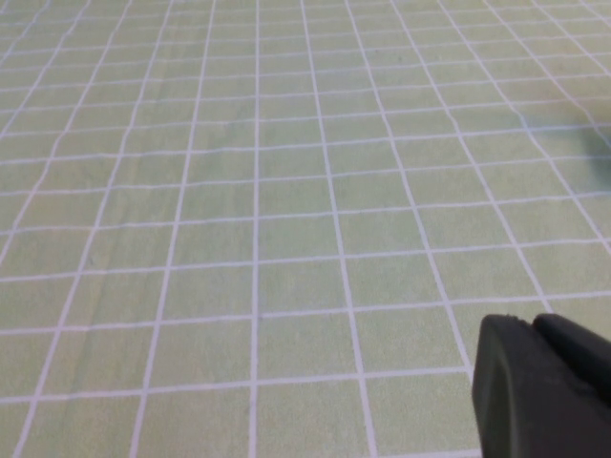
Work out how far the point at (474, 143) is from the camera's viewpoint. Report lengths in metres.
Roughly 0.408 m from the viewpoint.
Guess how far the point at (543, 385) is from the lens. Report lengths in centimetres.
Roughly 8.1 cm from the viewpoint.
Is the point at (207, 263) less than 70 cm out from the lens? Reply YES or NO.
YES.
